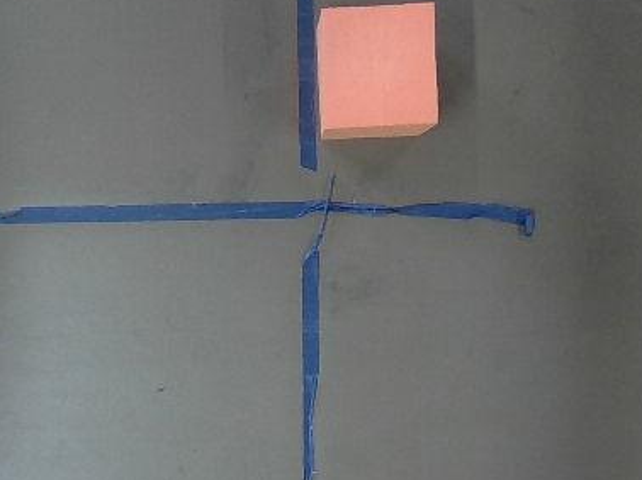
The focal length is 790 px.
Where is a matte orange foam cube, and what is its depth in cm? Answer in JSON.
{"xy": [377, 50], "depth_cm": 40.4}
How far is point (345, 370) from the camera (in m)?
0.483
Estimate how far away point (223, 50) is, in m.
0.462
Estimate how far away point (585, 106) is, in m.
0.466
